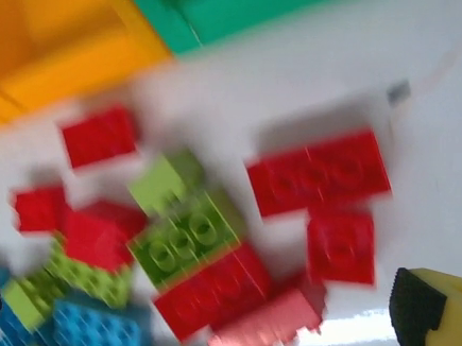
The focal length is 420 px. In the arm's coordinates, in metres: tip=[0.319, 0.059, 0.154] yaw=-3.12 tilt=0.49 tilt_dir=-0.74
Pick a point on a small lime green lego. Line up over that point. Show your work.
Small lime green lego: pixel (175, 173)
Going straight down, the gripper lands at: (285, 172)
Offset right in the image ≈ -0.056 m
Offset up in the image ≈ -0.004 m
Image right, in the arm's axes = (cos(yaw), sin(yaw)) = (cos(-3.12), sin(-3.12)) = (-1.000, -0.022)
Image up, in the arm's axes = (-sin(yaw), cos(yaw)) = (0.022, -1.000)
Move = offset right × image right + offset up × image up = -0.056 × (-1.000, -0.022) + (-0.004) × (0.022, -1.000) = (0.056, 0.005) m
New position = tip + move = (0.319, 0.059) + (0.056, 0.005) = (0.375, 0.064) m
Distance to move = √(0.056² + 0.005²) = 0.056 m
Lined up to begin with (within 0.02 m)? 0.056 ≥ 0.02, so no
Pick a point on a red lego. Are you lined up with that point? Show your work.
Red lego: pixel (336, 172)
Going straight down, the gripper lands at: (285, 172)
Offset right in the image ≈ 0.025 m
Offset up in the image ≈ 0.001 m
Image right, in the arm's axes = (cos(yaw), sin(yaw)) = (cos(-3.12), sin(-3.12)) = (-1.000, -0.022)
Image up, in the arm's axes = (-sin(yaw), cos(yaw)) = (0.022, -1.000)
Move = offset right × image right + offset up × image up = 0.025 × (-1.000, -0.022) + 0.001 × (0.022, -1.000) = (-0.025, -0.002) m
New position = tip + move = (0.319, 0.059) + (-0.025, -0.002) = (0.294, 0.057) m
Distance to move = √((-0.025)² + (-0.002)²) = 0.025 m
Lined up (within 0.02 m)? 0.025 ≥ 0.02, so no
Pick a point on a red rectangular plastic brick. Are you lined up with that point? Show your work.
Red rectangular plastic brick: pixel (102, 136)
Going straight down, the gripper lands at: (285, 172)
Offset right in the image ≈ -0.107 m
Offset up in the image ≈ 0.012 m
Image right, in the arm's axes = (cos(yaw), sin(yaw)) = (cos(-3.12), sin(-3.12)) = (-1.000, -0.022)
Image up, in the arm's axes = (-sin(yaw), cos(yaw)) = (0.022, -1.000)
Move = offset right × image right + offset up × image up = -0.107 × (-1.000, -0.022) + 0.012 × (0.022, -1.000) = (0.107, -0.010) m
New position = tip + move = (0.319, 0.059) + (0.107, -0.010) = (0.426, 0.049) m
Distance to move = √(0.107² + (-0.010)²) = 0.107 m
Lined up (within 0.02 m)? 0.107 ≥ 0.02, so no
